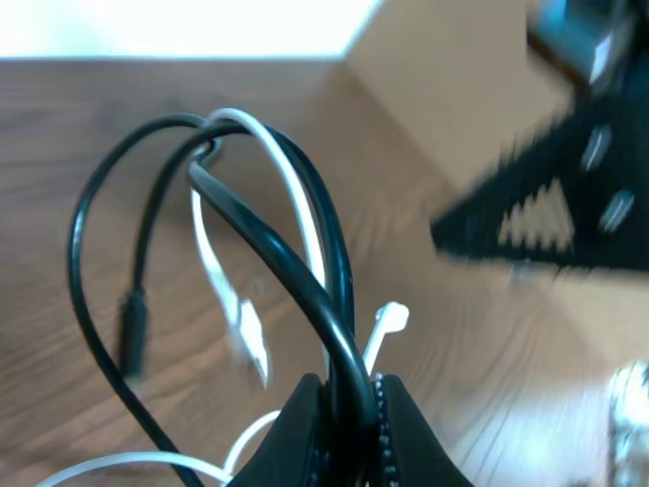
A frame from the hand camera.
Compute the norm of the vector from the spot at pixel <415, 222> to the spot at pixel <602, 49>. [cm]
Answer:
52.2 cm
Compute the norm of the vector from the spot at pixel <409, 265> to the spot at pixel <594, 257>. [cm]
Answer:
47.0 cm
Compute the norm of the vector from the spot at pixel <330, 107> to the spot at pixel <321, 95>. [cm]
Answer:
2.8 cm
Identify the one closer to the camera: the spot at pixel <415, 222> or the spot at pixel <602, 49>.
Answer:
The spot at pixel <602, 49>
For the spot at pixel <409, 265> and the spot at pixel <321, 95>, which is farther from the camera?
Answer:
The spot at pixel <321, 95>
